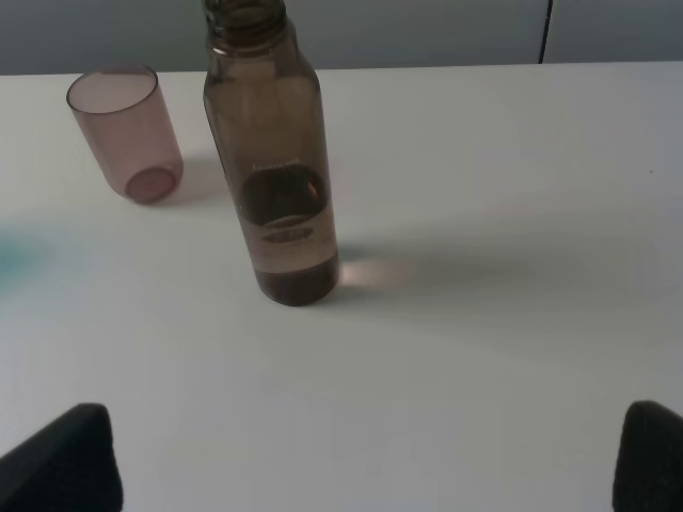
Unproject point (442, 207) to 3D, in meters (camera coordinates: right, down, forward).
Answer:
(0.084, -0.043, 0.556)

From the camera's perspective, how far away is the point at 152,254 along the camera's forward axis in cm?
53.2

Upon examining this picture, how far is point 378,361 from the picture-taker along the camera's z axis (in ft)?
1.505

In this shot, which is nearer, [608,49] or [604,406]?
[604,406]

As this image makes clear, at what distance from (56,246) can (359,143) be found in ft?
0.920

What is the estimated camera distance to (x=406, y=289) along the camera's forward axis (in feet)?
1.636

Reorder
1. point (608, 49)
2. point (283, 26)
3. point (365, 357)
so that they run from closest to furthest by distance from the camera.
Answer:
point (283, 26) < point (365, 357) < point (608, 49)

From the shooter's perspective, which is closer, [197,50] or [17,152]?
[17,152]

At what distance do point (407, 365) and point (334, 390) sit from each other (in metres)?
0.054

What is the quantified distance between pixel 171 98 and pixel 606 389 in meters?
0.493

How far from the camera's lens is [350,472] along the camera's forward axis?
1.336 ft

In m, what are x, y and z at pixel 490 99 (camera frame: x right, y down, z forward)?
(0.147, -0.158, 0.655)

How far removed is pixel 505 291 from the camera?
1.620ft

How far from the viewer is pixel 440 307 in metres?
0.487

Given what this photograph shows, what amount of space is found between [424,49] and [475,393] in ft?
1.731

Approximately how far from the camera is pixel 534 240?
52.7 centimetres

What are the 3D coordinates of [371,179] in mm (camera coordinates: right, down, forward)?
(25, -69, 581)

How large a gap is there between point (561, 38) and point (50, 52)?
2.166 ft

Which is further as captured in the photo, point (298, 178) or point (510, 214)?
point (510, 214)

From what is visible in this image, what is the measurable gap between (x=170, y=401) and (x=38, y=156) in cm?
30.5

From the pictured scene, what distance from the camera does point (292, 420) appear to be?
432 millimetres

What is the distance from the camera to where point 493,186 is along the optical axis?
0.570 meters

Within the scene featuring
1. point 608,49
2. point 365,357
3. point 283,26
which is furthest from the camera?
point 608,49
